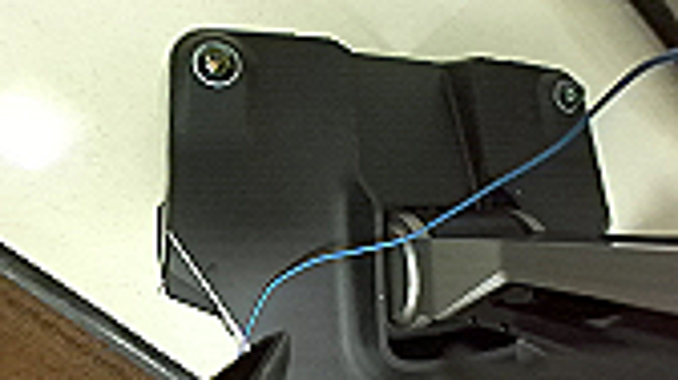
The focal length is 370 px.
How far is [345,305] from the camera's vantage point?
1.331 feet

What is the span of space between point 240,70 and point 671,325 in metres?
0.45

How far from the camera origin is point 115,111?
25.69 inches

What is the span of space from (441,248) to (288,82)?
0.27 metres

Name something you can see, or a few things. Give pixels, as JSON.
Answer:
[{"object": "thin blue cable", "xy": [486, 192]}]

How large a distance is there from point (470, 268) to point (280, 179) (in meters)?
0.23

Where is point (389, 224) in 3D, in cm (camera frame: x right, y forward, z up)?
(5.5, 39.6, -3.7)

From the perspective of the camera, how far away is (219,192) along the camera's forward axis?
40.7cm

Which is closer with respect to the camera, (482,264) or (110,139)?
(482,264)

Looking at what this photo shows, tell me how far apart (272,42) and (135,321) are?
0.52 metres

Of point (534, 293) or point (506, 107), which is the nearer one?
point (534, 293)

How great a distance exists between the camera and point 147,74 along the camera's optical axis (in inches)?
26.44

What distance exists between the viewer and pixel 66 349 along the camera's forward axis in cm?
59.5

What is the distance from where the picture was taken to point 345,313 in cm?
40.5

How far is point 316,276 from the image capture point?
407mm

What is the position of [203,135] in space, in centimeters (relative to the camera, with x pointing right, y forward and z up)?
(-15.3, 41.5, 6.2)

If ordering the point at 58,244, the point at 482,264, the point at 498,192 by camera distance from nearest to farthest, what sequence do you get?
the point at 482,264 → the point at 498,192 → the point at 58,244

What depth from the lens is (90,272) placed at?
0.62 meters
